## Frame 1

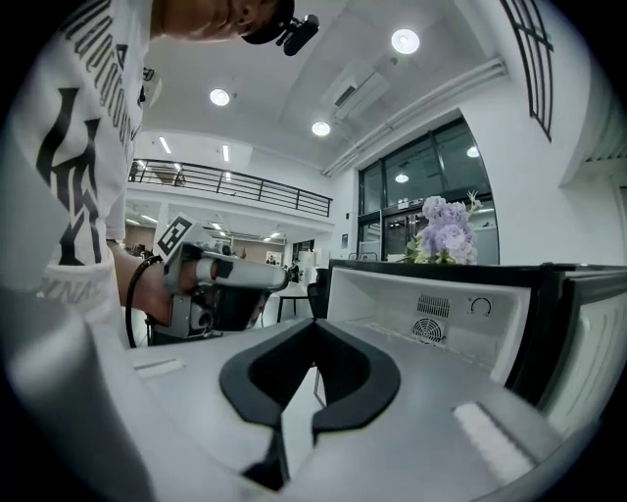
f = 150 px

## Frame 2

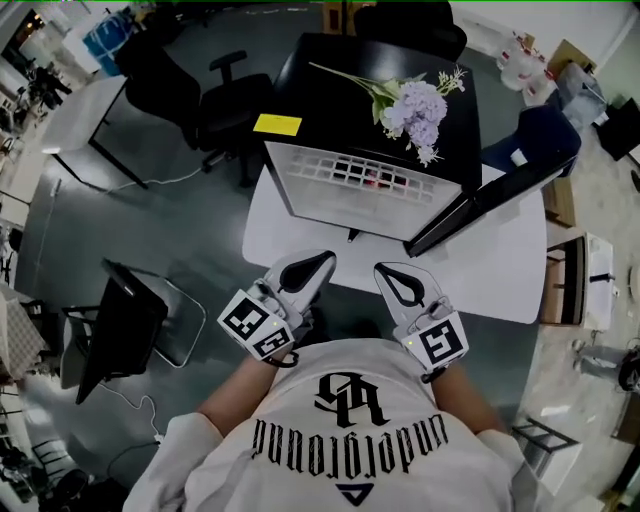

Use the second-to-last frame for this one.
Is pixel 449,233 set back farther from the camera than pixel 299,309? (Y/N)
N
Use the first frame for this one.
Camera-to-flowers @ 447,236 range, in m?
Depth: 0.17 m.
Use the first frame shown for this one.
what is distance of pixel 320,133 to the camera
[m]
Looks like 3.75 m.
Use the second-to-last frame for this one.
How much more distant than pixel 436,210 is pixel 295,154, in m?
by 4.49 m
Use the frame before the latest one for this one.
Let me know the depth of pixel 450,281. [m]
It's roughly 0.15 m from the lens.
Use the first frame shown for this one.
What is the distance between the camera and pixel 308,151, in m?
I'd say 4.68 m.
